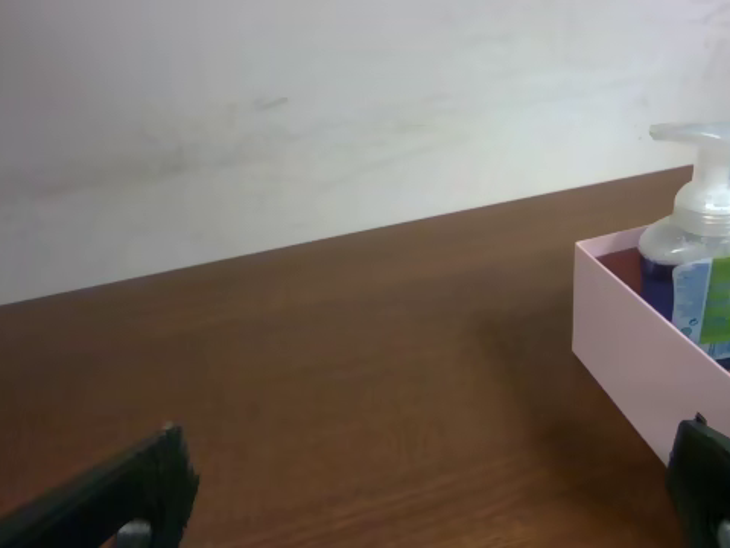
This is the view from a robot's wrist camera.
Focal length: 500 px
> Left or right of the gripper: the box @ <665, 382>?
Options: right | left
right
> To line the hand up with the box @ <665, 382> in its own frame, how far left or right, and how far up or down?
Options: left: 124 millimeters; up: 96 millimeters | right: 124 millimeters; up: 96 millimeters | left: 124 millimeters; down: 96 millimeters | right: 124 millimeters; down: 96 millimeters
right: 124 millimeters; down: 96 millimeters
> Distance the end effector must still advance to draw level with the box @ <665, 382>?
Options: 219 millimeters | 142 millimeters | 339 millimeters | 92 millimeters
142 millimeters
